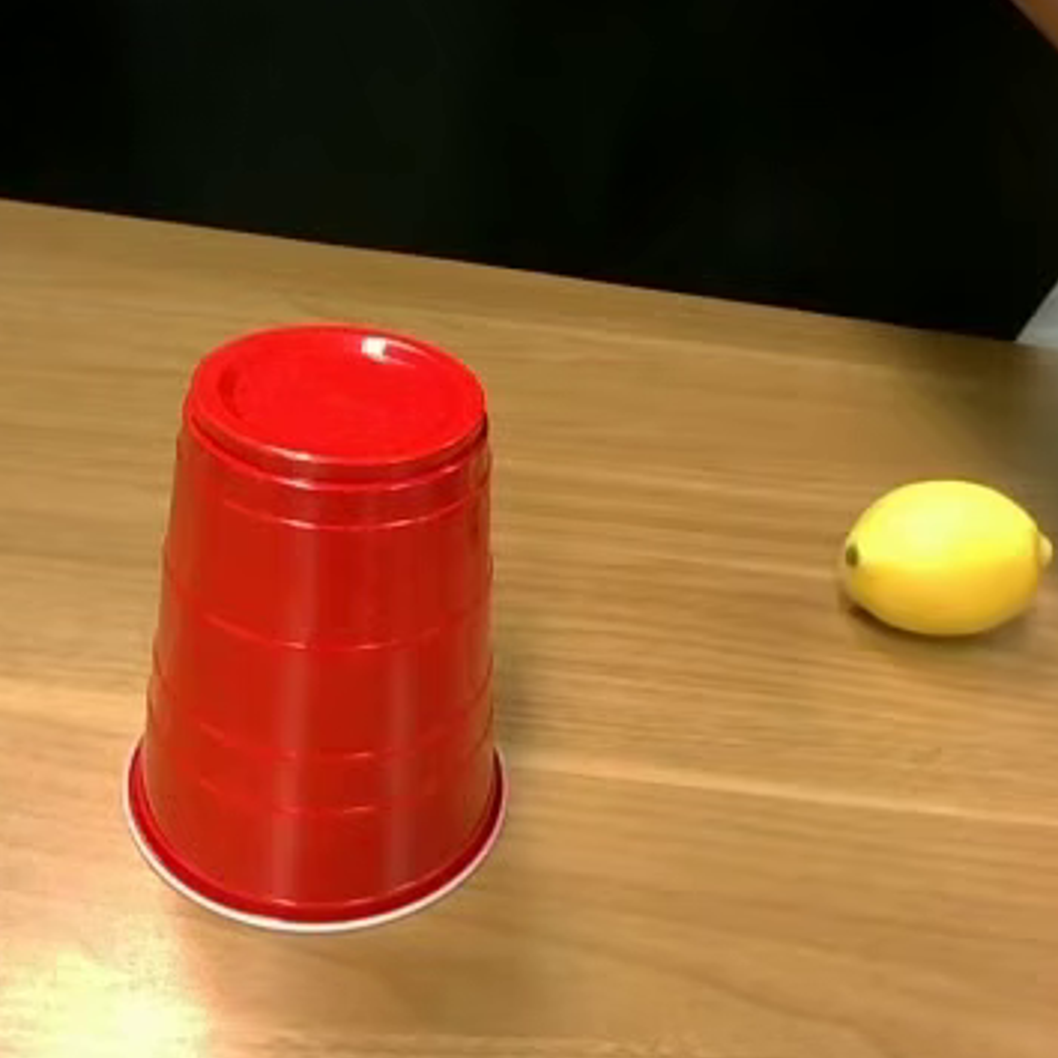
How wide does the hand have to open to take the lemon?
67 mm

